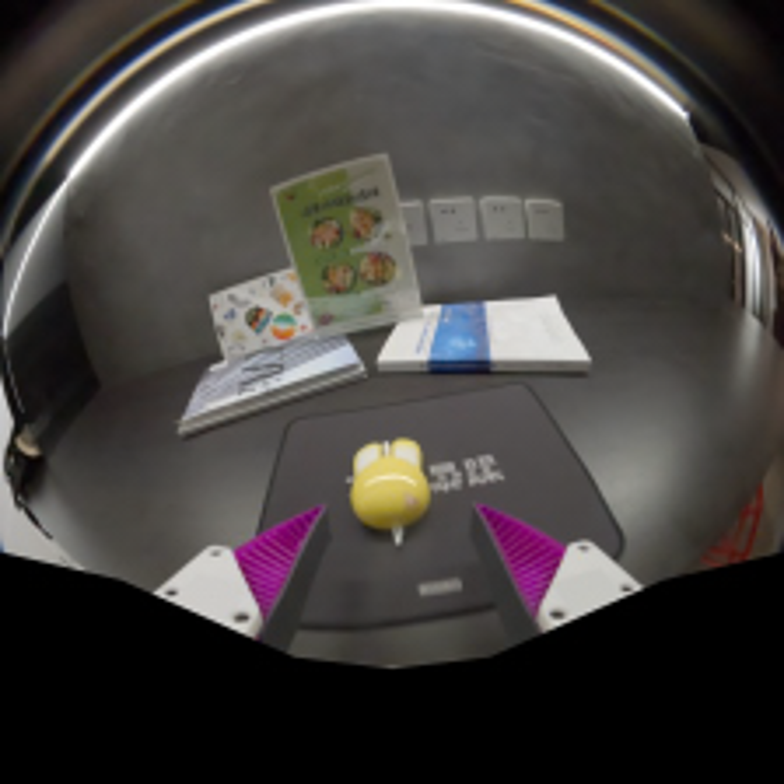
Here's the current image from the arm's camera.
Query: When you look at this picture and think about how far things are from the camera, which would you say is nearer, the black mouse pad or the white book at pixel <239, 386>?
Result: The black mouse pad.
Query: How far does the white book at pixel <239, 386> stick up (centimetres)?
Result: 2.6 centimeters.
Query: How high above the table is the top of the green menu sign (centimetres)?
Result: 31.0 centimeters.
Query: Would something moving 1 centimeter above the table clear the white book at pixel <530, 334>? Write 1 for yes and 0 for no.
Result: 0
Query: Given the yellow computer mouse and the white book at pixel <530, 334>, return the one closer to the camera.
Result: The yellow computer mouse.
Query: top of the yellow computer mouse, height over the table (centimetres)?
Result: 4.9 centimeters.
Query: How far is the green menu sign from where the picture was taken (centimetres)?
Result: 48.0 centimeters.
